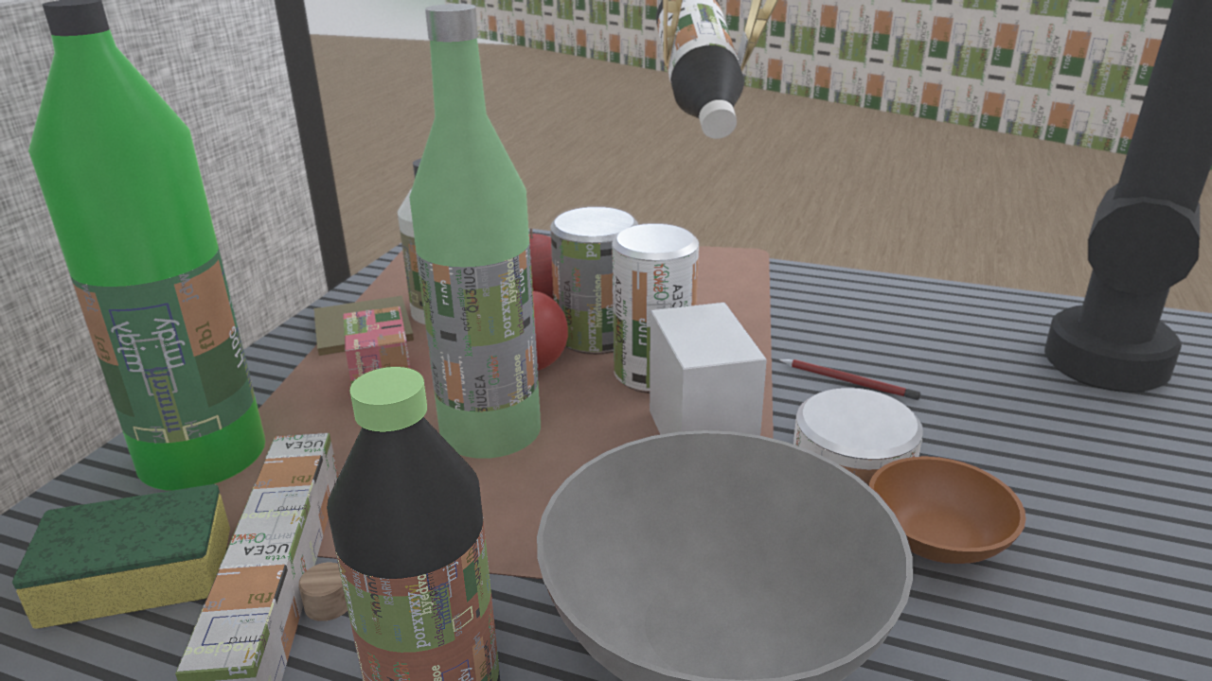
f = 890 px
Q1. Guess how far the can at x=858, y=429 is from the lens.
A1. Roughly 60.0 centimetres

Q2. I need the actual distance from the surface at x=149, y=670 to the can at x=858, y=429, not the on-screen one.
A2. Roughly 45.0 centimetres

Q3. I'd like to know which is nearer the camera: the bottle at x=411, y=542 or the pen at x=853, y=378.
A3. The bottle

Q4. Tell me how far into the scene the surface at x=149, y=670 sits, measured from the camera.
A4. Roughly 47.5 centimetres

Q5. Next: depth of the surface at x=221, y=237 minus depth of the surface at x=896, y=513.
A5. Roughly 43.6 centimetres

Q6. the surface at x=564, y=61 further from lens than the surface at x=364, y=634
Reply YES or NO.
A6. YES

Q7. If I'm looking through this camera, how far away is the surface at x=472, y=191?
A7. Roughly 54.6 centimetres

Q8. i need the depth for the surface at x=1137, y=51
A8. Roughly 307.5 centimetres

